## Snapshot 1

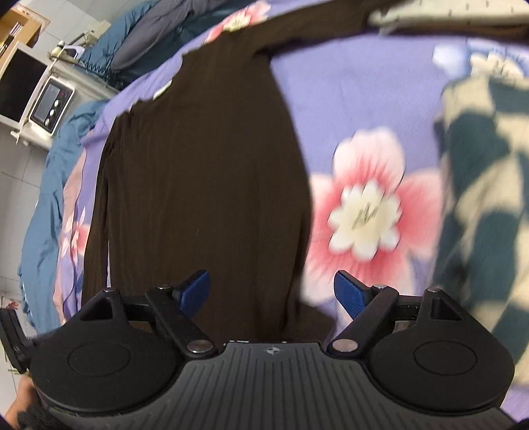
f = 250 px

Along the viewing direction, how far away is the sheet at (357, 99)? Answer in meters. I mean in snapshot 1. 0.228m
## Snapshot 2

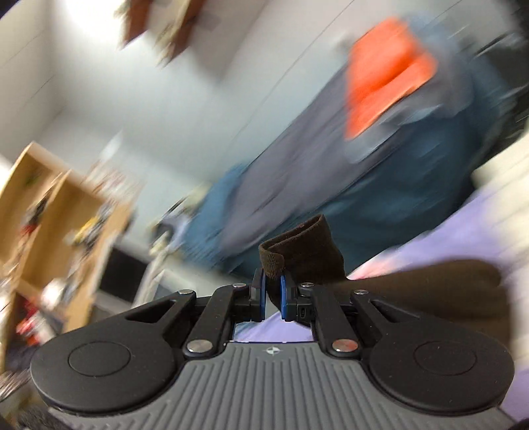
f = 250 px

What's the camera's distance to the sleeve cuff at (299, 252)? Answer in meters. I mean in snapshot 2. 0.149m
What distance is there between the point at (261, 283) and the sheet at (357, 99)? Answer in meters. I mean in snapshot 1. 0.209m
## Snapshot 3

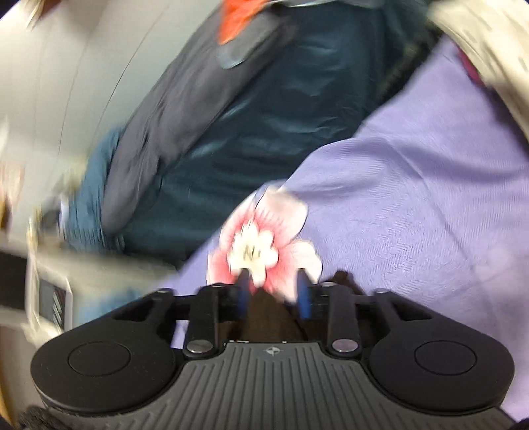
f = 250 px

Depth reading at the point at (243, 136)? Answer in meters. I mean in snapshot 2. 1.626m
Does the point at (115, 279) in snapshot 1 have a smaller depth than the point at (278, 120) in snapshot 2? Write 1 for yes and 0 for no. 1
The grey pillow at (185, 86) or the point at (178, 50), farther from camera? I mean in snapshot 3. The point at (178, 50)
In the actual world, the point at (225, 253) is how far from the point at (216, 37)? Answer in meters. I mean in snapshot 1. 0.420m
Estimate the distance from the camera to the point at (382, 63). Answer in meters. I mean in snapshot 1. 0.221m
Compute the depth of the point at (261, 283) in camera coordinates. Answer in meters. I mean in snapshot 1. 0.221m
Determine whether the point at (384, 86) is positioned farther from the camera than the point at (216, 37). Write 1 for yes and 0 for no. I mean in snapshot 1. 0
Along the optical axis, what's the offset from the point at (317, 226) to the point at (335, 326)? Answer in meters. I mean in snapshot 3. -0.139m
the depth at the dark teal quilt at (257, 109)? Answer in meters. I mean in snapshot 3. 0.476m
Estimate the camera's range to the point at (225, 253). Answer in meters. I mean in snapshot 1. 0.250m
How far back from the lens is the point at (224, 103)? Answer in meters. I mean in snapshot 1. 0.318m
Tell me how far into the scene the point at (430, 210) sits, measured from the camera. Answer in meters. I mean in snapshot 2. 0.629m
